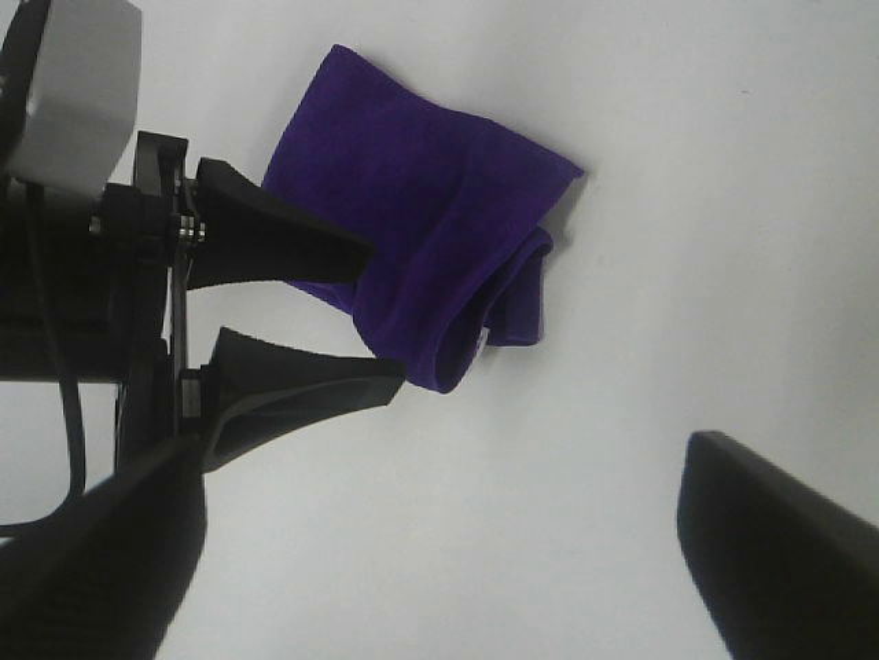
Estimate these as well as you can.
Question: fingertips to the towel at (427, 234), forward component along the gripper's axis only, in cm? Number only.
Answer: 27.5

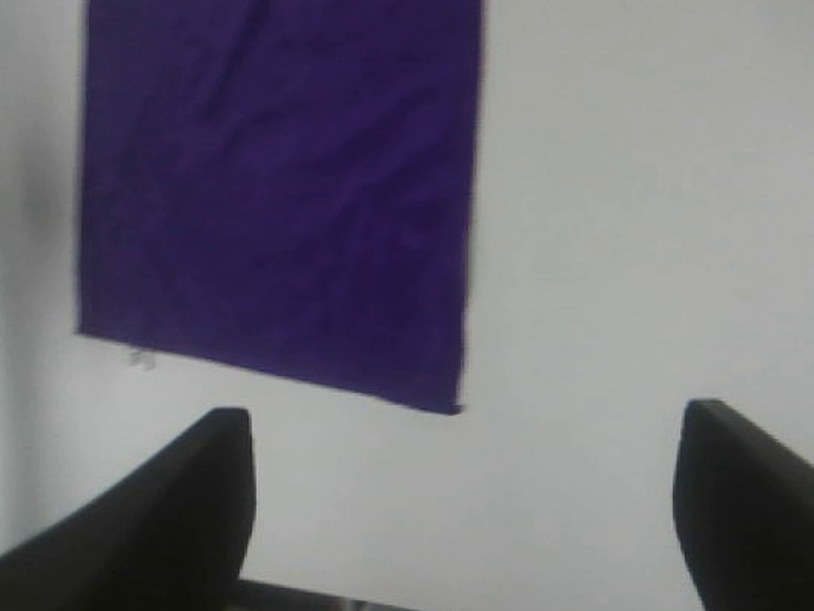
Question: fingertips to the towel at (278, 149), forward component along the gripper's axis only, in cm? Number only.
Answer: 32.1

